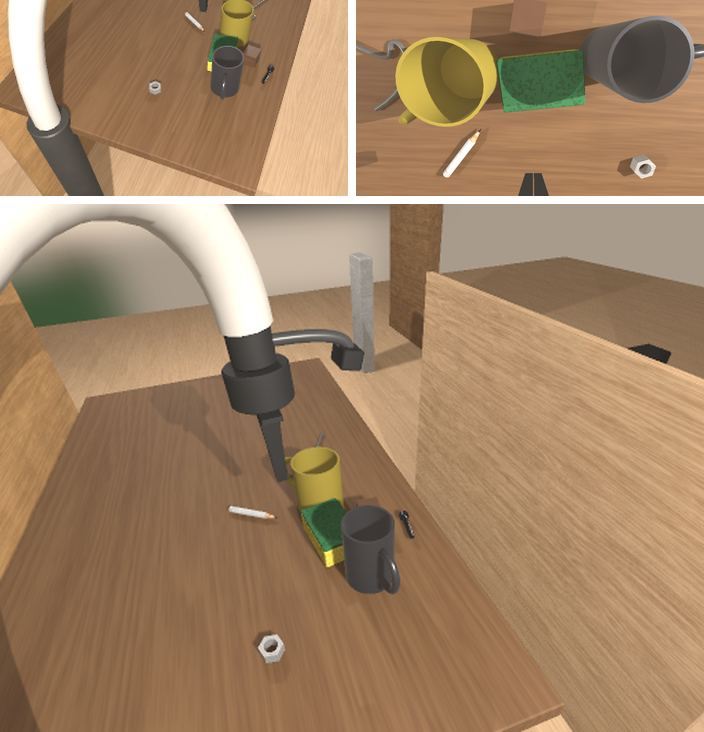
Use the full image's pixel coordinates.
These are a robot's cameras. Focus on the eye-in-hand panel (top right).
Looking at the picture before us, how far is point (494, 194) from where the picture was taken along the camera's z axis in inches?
12.22

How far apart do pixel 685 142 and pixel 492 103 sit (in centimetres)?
26.6

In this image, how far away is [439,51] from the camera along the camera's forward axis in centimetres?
23.5

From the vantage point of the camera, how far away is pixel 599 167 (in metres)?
0.299

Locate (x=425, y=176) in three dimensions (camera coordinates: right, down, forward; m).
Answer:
(-0.149, 0.112, 0.303)

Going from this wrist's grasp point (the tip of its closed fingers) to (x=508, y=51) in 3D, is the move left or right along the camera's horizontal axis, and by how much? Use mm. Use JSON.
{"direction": "left", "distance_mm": 29}

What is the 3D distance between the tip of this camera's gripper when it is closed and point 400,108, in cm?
21.5

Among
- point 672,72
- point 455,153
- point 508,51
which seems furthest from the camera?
point 455,153

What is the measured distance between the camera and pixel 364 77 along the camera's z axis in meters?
0.266

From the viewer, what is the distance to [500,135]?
28.7 centimetres

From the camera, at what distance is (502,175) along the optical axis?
30.2 centimetres

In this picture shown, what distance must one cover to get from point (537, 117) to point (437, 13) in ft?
0.574

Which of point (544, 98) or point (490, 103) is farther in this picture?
point (490, 103)

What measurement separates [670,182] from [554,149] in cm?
17.8

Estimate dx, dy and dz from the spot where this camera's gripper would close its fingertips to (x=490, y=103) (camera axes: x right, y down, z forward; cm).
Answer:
(-5.4, -5.3, 11.9)

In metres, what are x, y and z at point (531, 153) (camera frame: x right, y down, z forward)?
(0.003, 0.077, 0.294)

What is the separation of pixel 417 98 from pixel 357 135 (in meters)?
0.164

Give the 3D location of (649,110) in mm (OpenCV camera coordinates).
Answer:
(156, 16, 278)

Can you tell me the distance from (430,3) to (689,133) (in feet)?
1.205

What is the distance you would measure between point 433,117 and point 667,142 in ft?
0.970

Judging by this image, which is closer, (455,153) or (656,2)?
(656,2)

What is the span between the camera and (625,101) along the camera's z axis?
27.5cm

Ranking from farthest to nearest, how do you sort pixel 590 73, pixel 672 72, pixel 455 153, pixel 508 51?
pixel 455 153
pixel 508 51
pixel 590 73
pixel 672 72

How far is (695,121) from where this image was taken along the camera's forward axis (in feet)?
0.924

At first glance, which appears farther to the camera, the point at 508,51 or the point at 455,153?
the point at 455,153

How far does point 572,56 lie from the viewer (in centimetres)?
22.2
